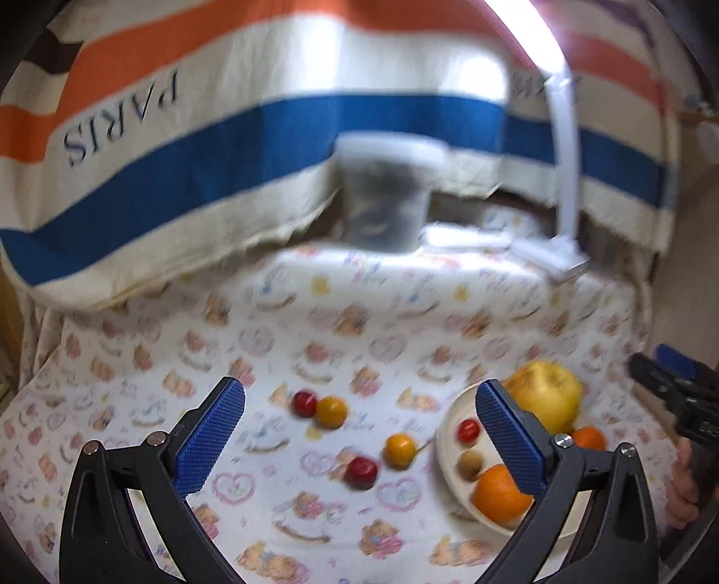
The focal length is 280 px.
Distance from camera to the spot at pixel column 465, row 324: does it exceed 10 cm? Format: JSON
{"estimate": true}

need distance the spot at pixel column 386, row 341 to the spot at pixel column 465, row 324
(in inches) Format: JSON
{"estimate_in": 3.3}

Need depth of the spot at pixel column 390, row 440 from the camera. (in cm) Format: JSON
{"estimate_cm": 20.8}

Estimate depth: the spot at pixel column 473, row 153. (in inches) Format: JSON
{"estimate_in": 9.4}

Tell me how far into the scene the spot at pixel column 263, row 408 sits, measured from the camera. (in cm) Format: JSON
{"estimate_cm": 25.1}

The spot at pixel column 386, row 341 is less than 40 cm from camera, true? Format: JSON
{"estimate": true}

